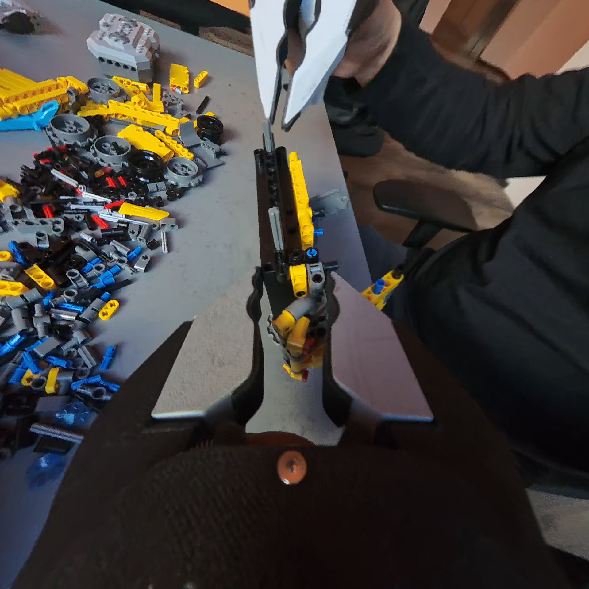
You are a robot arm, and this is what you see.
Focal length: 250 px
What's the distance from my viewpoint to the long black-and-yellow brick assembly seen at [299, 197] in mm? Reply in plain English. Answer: 154 mm or so.
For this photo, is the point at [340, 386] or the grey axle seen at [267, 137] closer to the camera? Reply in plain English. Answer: The closer one is the point at [340, 386].
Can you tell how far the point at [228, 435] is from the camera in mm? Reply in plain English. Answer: Estimated at 58 mm.
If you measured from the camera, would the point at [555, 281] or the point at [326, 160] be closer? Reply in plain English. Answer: The point at [555, 281] is nearer.
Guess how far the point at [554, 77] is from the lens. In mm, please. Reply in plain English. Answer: Maybe 279 mm.
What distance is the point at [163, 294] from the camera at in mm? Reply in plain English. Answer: Roughly 205 mm.
